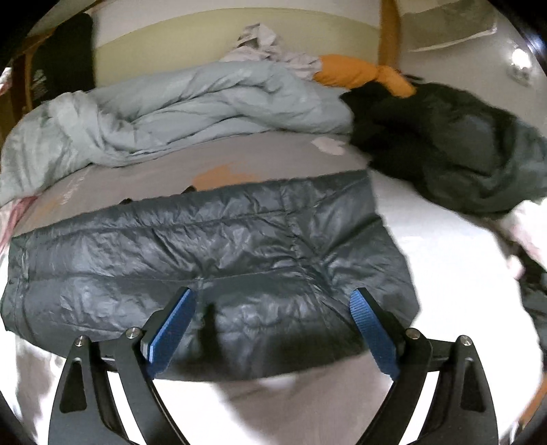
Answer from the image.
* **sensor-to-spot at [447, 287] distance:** 20.1 cm.
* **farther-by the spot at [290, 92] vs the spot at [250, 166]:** 7.2 cm.
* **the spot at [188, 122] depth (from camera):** 52.1 cm.
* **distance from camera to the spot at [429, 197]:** 33.7 cm.
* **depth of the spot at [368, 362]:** 15.4 cm.
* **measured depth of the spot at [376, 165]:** 44.2 cm.
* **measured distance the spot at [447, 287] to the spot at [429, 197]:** 21.6 cm.
